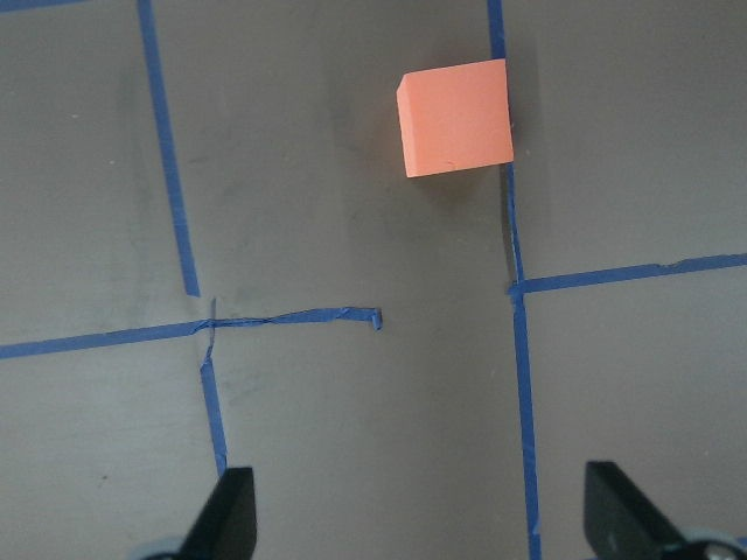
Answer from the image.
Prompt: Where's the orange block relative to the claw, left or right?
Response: Right, I think.

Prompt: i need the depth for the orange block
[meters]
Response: Its depth is about 0.328 meters.

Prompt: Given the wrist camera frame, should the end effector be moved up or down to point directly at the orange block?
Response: Up, as the camera sees it.

